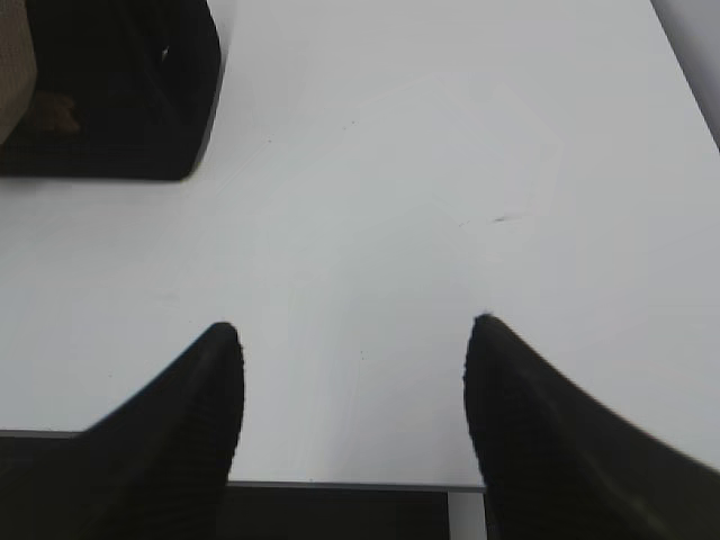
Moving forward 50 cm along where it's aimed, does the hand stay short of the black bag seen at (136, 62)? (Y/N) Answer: N
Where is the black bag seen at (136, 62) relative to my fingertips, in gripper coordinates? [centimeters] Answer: left by 13.2, then up by 3.6, then forward by 26.8
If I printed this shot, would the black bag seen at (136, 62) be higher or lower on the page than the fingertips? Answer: higher
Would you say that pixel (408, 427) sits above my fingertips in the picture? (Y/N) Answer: N
